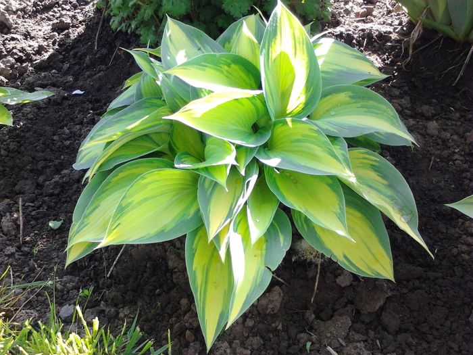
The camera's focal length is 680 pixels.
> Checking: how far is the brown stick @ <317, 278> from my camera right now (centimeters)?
98.0
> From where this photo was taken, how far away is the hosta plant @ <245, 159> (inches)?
34.0
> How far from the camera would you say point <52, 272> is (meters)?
1.060
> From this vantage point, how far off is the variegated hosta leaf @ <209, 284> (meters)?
0.882
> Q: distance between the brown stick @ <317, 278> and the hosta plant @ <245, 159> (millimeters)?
230
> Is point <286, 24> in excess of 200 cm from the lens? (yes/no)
No
